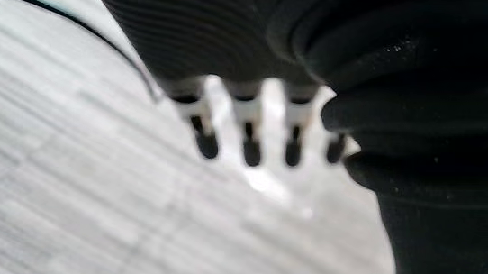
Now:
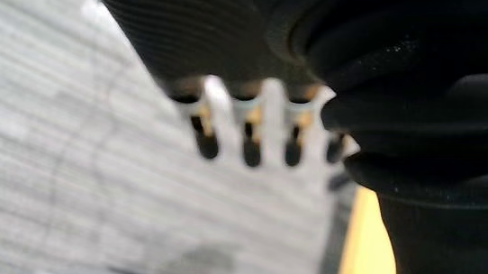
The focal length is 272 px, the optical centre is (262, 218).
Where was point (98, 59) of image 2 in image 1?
[199, 175]
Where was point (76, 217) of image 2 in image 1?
out of view
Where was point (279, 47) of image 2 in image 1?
on the gripper
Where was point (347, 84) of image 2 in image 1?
on the gripper
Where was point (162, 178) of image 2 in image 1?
out of view
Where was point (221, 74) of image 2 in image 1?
on the gripper
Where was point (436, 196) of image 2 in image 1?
on the gripper
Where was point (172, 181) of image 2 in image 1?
out of view
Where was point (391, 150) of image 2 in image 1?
on the gripper
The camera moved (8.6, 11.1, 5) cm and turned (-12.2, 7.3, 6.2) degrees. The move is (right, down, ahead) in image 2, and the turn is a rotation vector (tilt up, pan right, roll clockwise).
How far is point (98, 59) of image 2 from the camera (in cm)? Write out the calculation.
Match in image 1: (199, 175)
Lens distortion: small
With the camera's turn undone = (199, 175) rotated by (12.2, -7.3, -6.2) degrees = (148, 119)
Parallax in y = 119 − 59 = 60 px
Pixels from centre = 119 − 218 = -99 px
Depth = (focal length × move down − pixels from centre × move ahead) ÷ parallax = (272 × 11.1 − (-99) × 5) ÷ 60 = (3019.2 − (-495)) ÷ 60 = 3514.2 ÷ 60 = 58.6 cm
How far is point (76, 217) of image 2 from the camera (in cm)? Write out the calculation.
Match in image 1: out of view, so can't triangulate
Depth ≈ 50.2 cm
